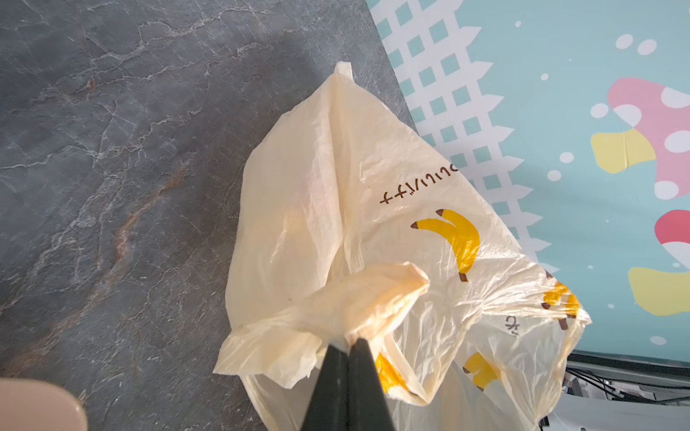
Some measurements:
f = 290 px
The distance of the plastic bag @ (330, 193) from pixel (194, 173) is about 5in.
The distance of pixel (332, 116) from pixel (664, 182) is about 22in.
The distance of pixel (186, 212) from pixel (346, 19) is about 16in.
